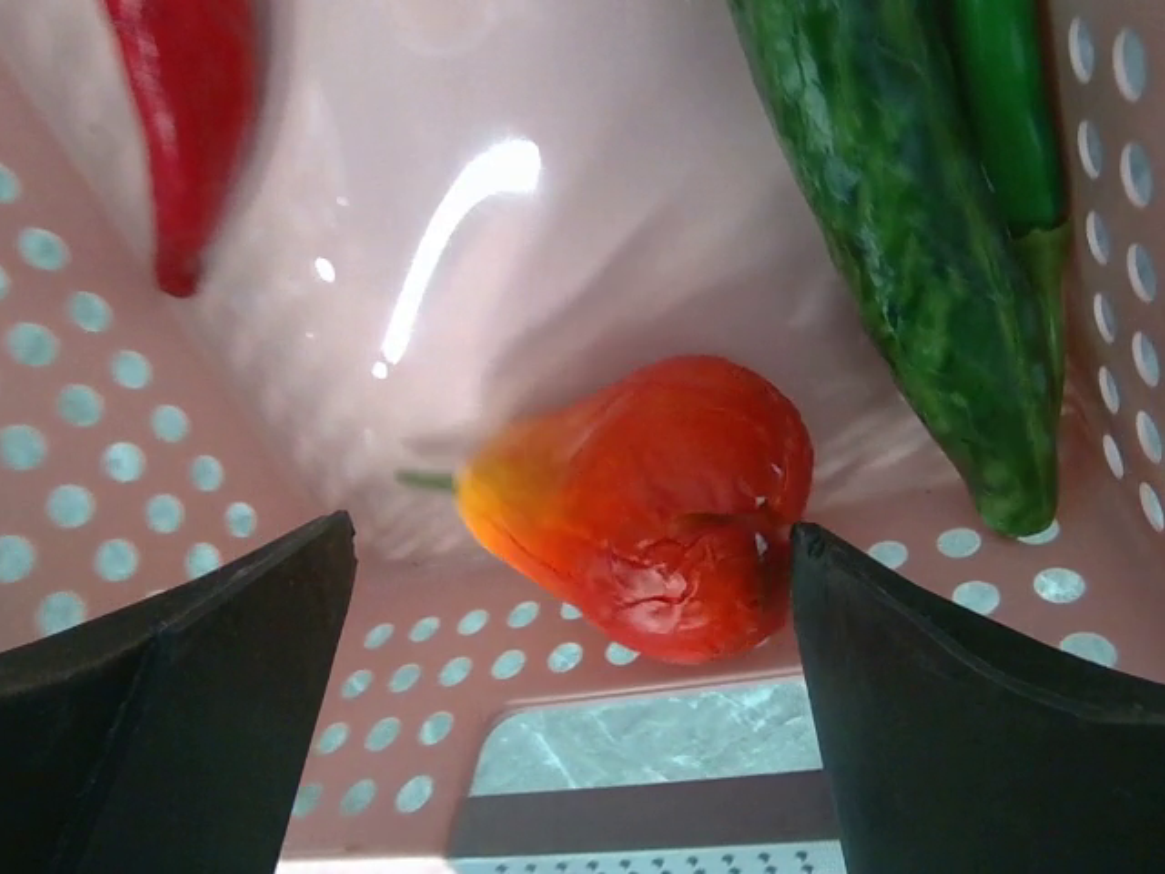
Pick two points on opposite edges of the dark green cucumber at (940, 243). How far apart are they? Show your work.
Actual size ≈ 2.5 cm
Endpoints: (848, 279), (999, 221)
Apparent size = √((999 - 848)² + (279 - 221)²) = 162 px
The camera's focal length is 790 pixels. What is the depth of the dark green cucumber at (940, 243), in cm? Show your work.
Distance from the camera = focal length · actual size / apparent size = 790 · 2.5 / 162 = 12.2 cm
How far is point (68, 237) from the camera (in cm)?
16.8
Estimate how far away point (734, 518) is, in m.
0.137
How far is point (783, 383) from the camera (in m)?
0.174
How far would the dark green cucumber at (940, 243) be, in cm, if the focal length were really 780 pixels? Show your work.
Distance from the camera = focal length · actual size / apparent size = 780 · 2.5 / 162 = 12.0 cm
